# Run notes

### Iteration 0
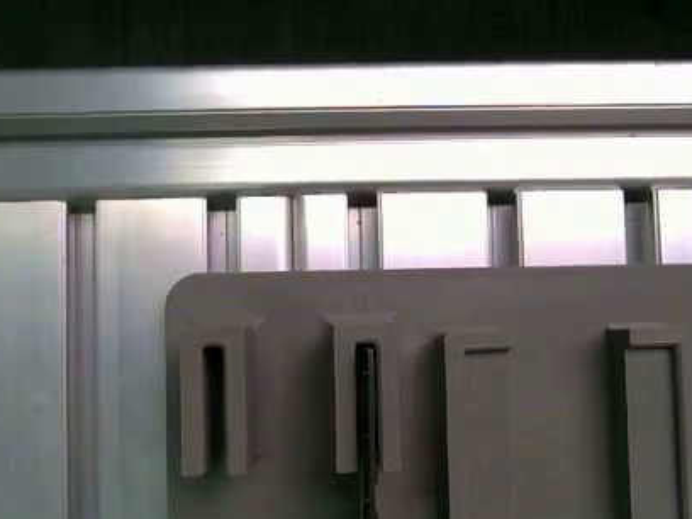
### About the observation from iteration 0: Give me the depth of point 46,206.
0.187 m


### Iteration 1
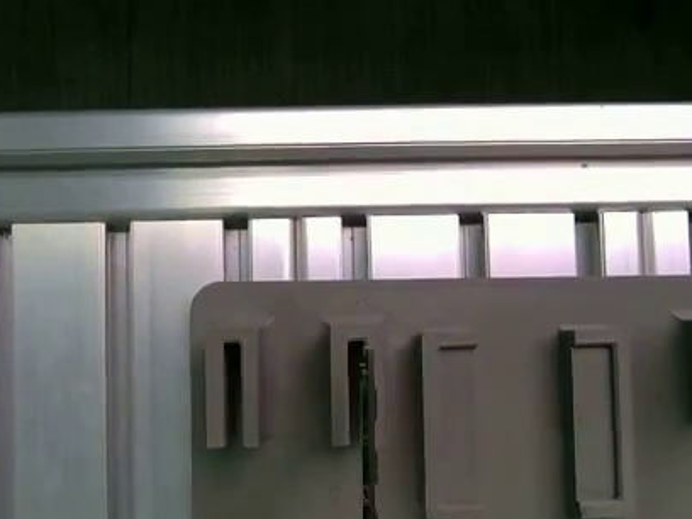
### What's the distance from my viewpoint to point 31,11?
1.044 m


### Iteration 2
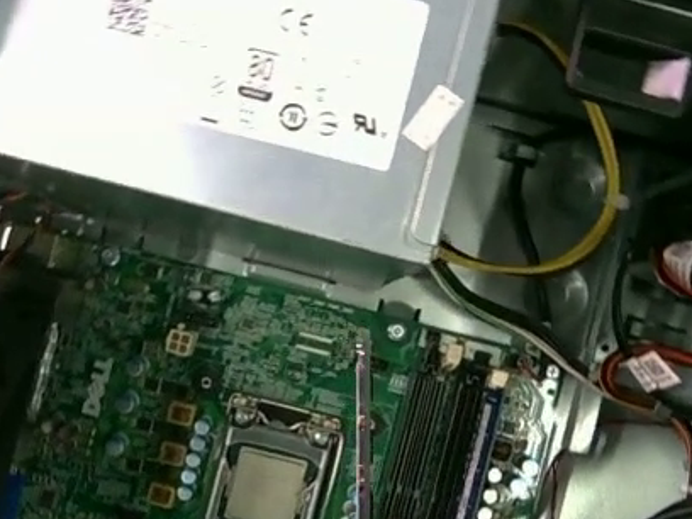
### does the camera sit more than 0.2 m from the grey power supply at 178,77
no

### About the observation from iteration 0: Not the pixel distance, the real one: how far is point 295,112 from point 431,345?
0.075 m

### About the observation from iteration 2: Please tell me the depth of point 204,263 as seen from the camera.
0.306 m

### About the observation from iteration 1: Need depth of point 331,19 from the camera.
1.067 m

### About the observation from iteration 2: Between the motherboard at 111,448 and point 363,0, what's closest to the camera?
point 363,0

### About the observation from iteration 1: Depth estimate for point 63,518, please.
0.211 m

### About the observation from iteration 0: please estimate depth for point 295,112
0.193 m

